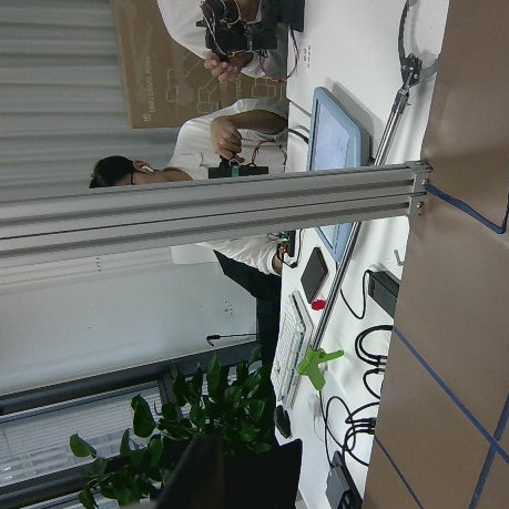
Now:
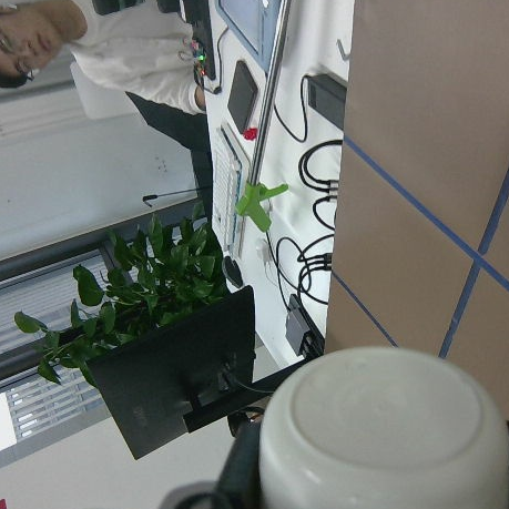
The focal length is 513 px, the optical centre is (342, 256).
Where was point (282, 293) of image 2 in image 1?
[327, 449]
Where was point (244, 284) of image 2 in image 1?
[293, 436]
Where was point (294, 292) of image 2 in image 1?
[338, 449]
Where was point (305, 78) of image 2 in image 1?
[367, 272]
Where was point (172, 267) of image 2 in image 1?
[223, 407]
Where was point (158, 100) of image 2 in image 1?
[239, 259]
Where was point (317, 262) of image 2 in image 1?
[362, 425]
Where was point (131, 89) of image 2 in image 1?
[219, 248]
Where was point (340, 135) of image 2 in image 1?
[391, 322]
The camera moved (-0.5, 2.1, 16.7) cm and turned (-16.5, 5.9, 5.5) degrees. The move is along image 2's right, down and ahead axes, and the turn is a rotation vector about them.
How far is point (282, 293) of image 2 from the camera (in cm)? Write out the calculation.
Match in image 1: (327, 449)
Lens distortion: small
Without the rotation = (327, 449) rotated by (16.5, -5.9, -5.5) degrees = (287, 297)
Shift in x = 287 − 282 = 5 px, too small to triangulate
Depth by eye ≈ 123.4 cm
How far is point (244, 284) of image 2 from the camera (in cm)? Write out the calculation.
Match in image 1: (293, 436)
Lens distortion: small
Without the rotation = (293, 436) rotated by (16.5, -5.9, -5.5) degrees = (253, 289)
Shift in x = 253 − 244 = 9 px, too small to triangulate
Depth by eye ≈ 153.5 cm
